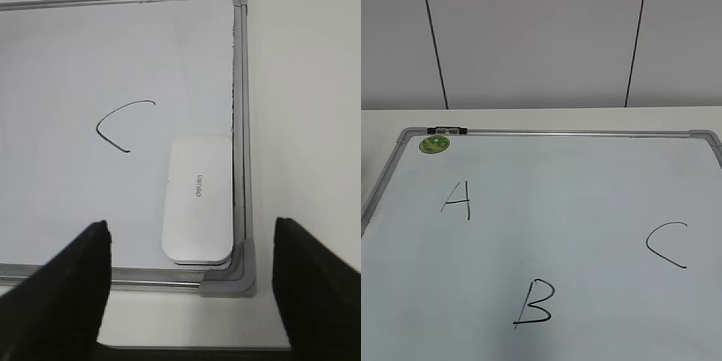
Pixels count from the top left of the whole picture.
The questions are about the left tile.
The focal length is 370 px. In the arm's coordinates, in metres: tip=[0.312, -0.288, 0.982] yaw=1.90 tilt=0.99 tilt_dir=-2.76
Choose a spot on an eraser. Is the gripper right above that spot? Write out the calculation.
Eraser: pixel (199, 199)
Going straight down, the gripper lands at: (207, 337)
Offset right in the picture ≈ -0.004 m
Offset up in the picture ≈ 0.121 m
Picture right, in the arm's axes = (cos(yaw), sin(yaw)) = (cos(1.90), sin(1.90)) = (-0.323, 0.946)
Picture up, in the arm's axes = (-sin(yaw), cos(yaw)) = (-0.946, -0.323)
Move = offset right × picture right + offset up × picture up = -0.004 × (-0.323, 0.946) + 0.121 × (-0.946, -0.323) = (-0.113, -0.043) m
Goal = tip + move = (0.312, -0.288) + (-0.113, -0.043) = (0.199, -0.331) m
Distance to move = √((-0.113)² + (-0.043)²) = 0.121 m
Lined up (within 0.02 m)? 0.121 ≥ 0.02, so no
